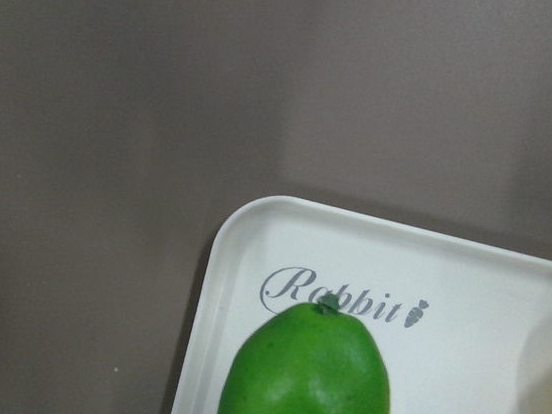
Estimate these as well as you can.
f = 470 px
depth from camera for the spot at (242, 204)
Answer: Somewhere near 245 millimeters.
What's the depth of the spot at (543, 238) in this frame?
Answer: The spot at (543, 238) sits about 251 millimeters away.
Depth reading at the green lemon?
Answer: Around 131 millimeters.
